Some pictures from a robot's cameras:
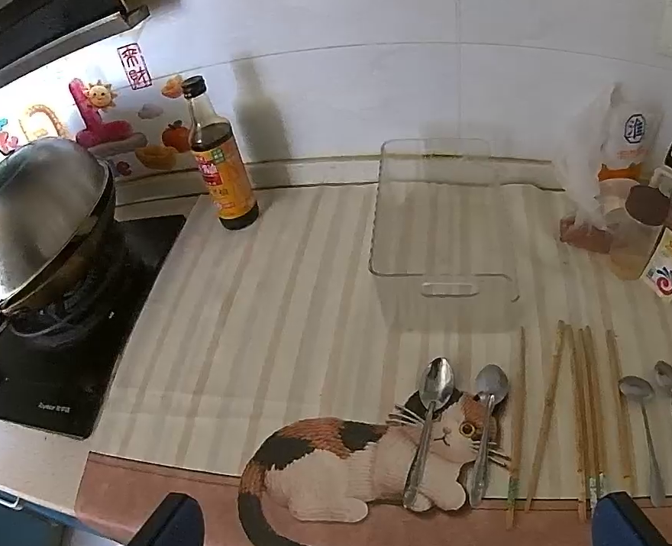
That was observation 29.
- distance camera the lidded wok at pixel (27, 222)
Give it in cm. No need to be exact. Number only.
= 51
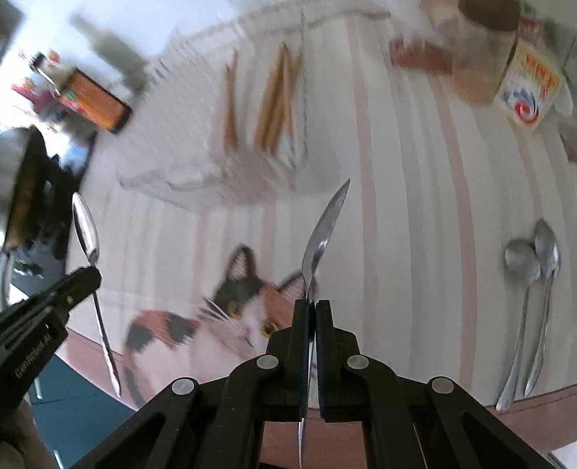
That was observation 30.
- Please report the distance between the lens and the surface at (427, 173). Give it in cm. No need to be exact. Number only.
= 22
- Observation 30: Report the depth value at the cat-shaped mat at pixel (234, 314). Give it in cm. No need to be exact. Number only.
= 25
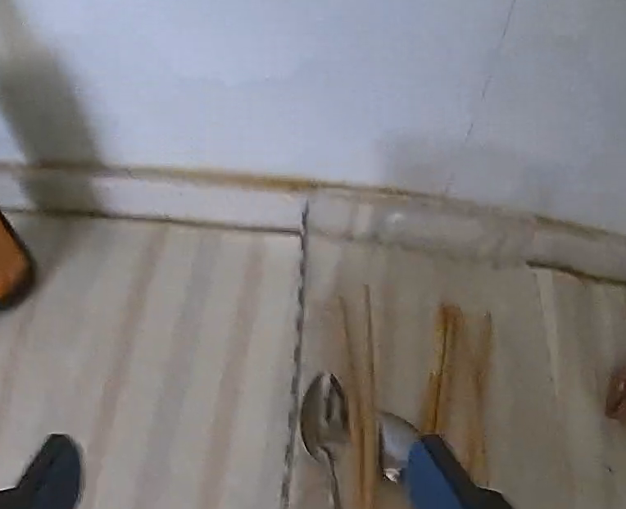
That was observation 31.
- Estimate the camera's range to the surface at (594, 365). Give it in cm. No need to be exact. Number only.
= 34
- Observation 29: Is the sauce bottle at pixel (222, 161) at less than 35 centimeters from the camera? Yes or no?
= No
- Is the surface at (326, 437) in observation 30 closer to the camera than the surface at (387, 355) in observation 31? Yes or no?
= Yes
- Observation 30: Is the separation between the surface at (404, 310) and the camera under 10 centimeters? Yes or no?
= No
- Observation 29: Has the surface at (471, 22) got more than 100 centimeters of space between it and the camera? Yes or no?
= No
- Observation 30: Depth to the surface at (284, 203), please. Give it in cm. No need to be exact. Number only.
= 26
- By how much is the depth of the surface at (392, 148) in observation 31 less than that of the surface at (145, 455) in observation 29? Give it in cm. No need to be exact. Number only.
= 16
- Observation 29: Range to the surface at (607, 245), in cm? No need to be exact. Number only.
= 56
